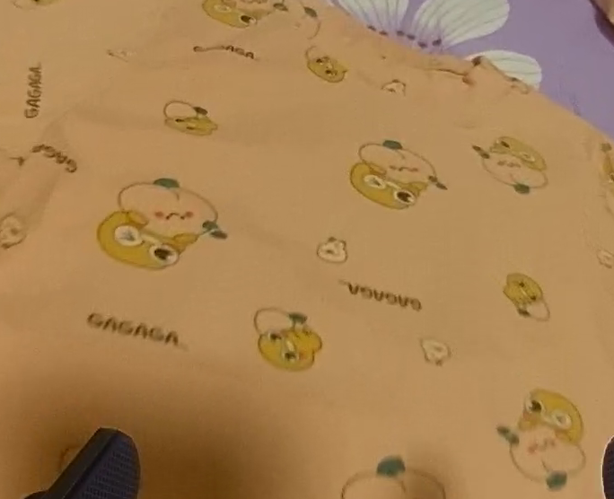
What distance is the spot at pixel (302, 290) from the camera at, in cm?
Roughly 20.9 cm from the viewpoint.
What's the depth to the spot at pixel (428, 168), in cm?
I'd estimate 27.1 cm.
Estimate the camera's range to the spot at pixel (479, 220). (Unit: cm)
Looks like 26.0 cm.
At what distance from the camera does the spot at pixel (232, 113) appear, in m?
The camera is 0.250 m from the spot at pixel (232, 113).
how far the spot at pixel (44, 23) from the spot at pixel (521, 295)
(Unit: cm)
The distance is about 26.9 cm.
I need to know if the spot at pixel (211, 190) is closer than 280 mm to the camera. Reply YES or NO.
YES
